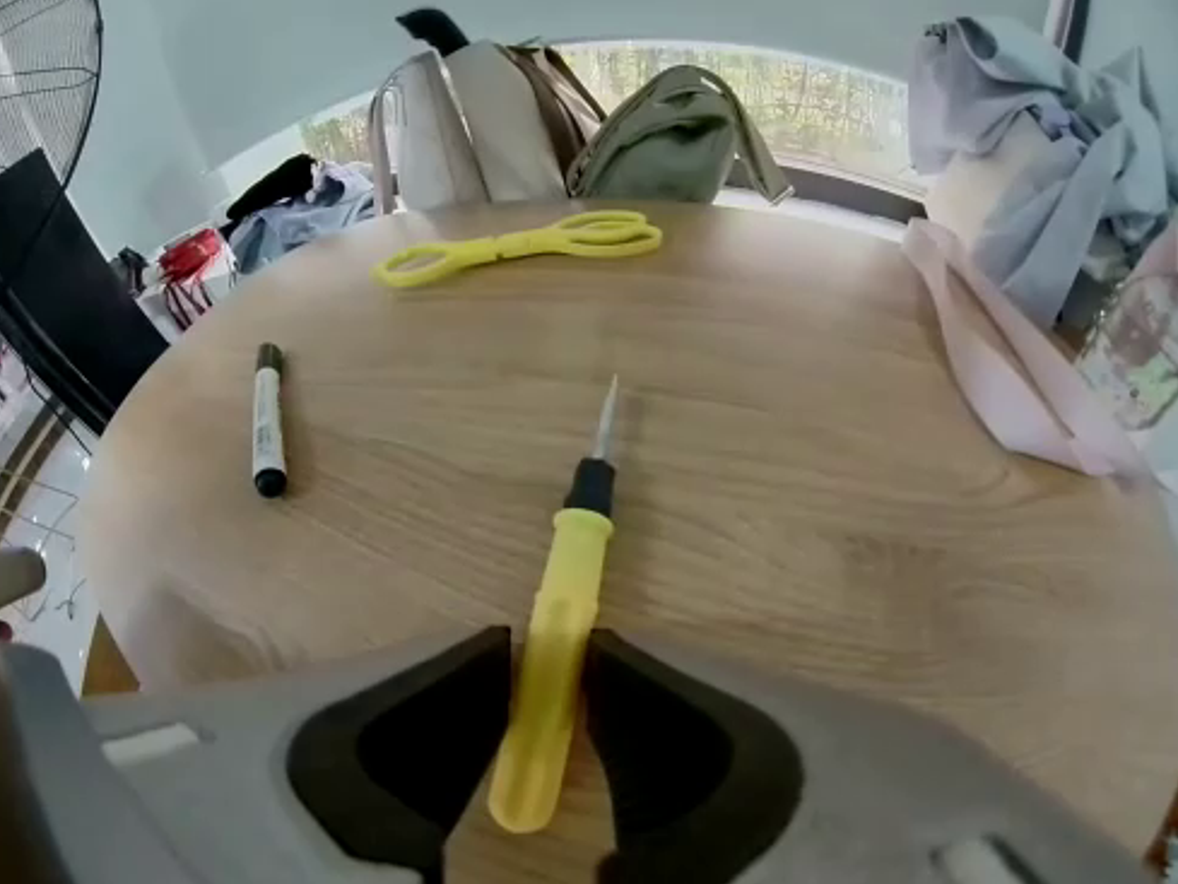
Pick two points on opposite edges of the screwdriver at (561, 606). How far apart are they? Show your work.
Physical size ≈ 1.9 cm
Opposite edges: (534, 601), (596, 614)
Apparent size = √((596 - 534)² + (614 - 601)²) = 63 px
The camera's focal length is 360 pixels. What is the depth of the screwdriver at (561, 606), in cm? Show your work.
Depth = focal length × physical size / apparent size = 360 × 1.9 / 63 = 10.9 cm
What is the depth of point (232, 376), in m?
0.24
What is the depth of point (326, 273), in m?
0.33
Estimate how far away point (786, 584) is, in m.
0.11
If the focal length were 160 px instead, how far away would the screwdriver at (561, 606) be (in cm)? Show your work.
Depth = focal length × physical size / apparent size = 160 × 1.9 / 63 = 4.8 cm
